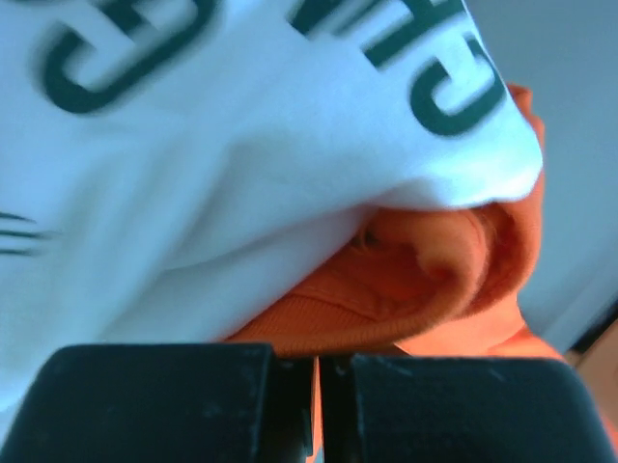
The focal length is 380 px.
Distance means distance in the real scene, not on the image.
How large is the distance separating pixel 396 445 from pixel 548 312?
47.1 cm

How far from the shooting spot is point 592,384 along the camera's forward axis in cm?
59.9

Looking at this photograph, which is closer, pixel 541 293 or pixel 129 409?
pixel 129 409

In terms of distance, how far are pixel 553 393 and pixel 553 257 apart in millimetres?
340

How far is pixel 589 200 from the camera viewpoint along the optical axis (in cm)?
28.6

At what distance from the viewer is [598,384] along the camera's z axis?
59.4 cm

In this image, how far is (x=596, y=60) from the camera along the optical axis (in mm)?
181

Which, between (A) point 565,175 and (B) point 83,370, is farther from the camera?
(A) point 565,175

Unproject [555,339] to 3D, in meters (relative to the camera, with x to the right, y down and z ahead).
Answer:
(0.340, 0.150, 0.524)

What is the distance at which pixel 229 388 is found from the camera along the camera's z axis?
32 mm

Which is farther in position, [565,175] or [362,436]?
[565,175]

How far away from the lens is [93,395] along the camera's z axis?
0.032 meters

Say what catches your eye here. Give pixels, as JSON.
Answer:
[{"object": "white t-shirt", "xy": [241, 174]}]

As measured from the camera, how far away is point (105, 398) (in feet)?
0.104

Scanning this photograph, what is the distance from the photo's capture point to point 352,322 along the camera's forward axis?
94 millimetres

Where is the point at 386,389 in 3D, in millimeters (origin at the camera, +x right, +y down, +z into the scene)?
(6, 13, 32)

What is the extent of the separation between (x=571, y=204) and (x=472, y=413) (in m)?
0.297

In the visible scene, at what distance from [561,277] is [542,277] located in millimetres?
50
